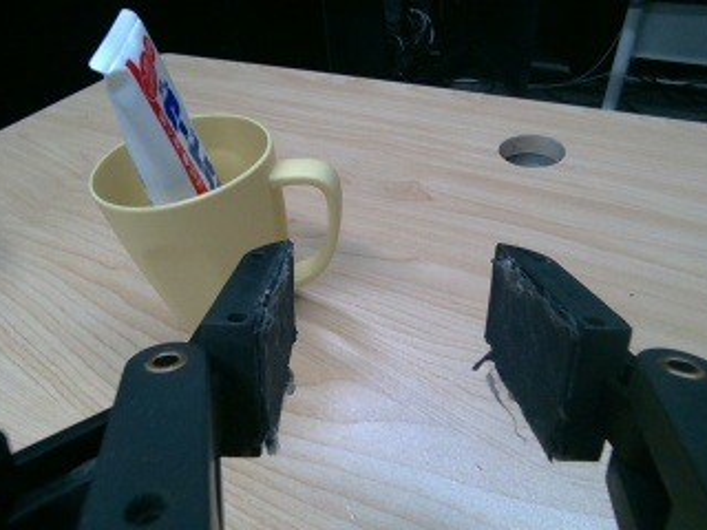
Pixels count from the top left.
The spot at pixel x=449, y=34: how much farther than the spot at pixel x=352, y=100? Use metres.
1.327
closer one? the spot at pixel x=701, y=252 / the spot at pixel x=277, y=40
spot at pixel x=701, y=252
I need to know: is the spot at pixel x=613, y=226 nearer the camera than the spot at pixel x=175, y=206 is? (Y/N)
N
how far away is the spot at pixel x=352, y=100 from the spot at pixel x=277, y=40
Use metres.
1.173
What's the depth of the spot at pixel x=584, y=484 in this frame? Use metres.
0.193
